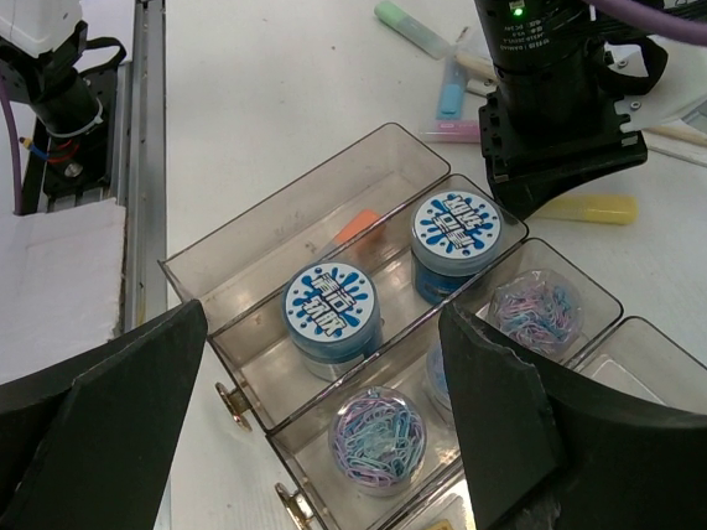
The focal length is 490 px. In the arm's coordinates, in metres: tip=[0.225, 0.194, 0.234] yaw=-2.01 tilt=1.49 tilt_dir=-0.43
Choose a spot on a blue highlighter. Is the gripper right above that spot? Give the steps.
Blue highlighter: at (456, 74)
Where the gripper would land: (358, 447)
Gap right in the picture ≈ 0.109 m
Gap up in the picture ≈ 0.386 m
Picture right, in the arm's axes = (cos(yaw), sin(yaw)) = (cos(-2.01), sin(-2.01)) = (-0.425, -0.905)
Picture up, in the arm's axes = (-sin(yaw), cos(yaw)) = (0.905, -0.425)
Move = gap right × picture right + gap up × picture up = 0.109 × (-0.425, -0.905) + 0.386 × (0.905, -0.425) = (0.303, -0.263) m
New position = tip + move = (0.225, 0.194) + (0.303, -0.263) = (0.528, -0.069) m
Length of the move = √(0.303² + (-0.263)²) = 0.401 m
Lined up (within 0.02 m)? 0.401 ≥ 0.02, so no
